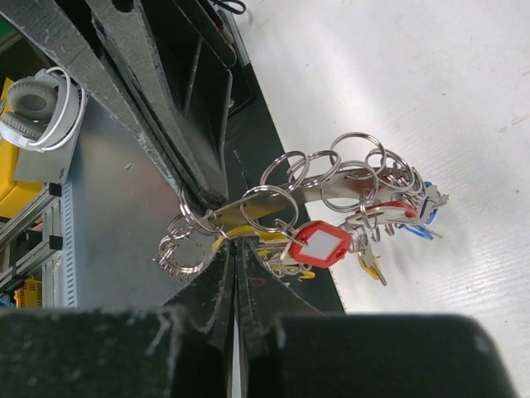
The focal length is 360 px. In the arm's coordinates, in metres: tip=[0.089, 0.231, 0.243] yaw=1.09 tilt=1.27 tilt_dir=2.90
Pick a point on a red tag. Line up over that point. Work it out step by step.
Red tag: at (319, 245)
Where the gripper would land: (390, 282)
Error right in the picture ~ 0.021 m, ignoring height (the point only appears left of the landing spot because of the viewpoint)
Error up in the picture ~ 0.002 m
Picture right, in the arm's axes = (cos(yaw), sin(yaw)) = (cos(1.09), sin(1.09)) = (0.462, 0.887)
Picture up, in the arm's axes = (-sin(yaw), cos(yaw)) = (-0.887, 0.462)
Move = error right * picture right + error up * picture up = 0.021 * (0.462, 0.887) + 0.002 * (-0.887, 0.462) = (0.008, 0.020) m
Target = tip + move = (0.089, 0.231) + (0.008, 0.020) = (0.097, 0.251) m
Distance to move = sqrt(0.008**2 + 0.020**2) = 0.022 m
Lined up to begin with (within 0.02 m)? 0.022 >= 0.02, so no
